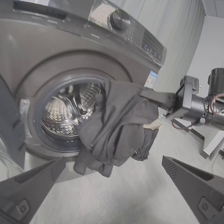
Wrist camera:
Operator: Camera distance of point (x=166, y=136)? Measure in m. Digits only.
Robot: 1.58
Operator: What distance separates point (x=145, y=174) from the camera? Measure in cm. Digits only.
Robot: 78
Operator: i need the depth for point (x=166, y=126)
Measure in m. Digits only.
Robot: 1.98
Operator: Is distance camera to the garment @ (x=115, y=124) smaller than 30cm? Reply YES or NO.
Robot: YES
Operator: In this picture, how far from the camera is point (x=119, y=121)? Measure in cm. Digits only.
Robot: 20
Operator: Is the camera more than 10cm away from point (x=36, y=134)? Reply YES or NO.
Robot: YES
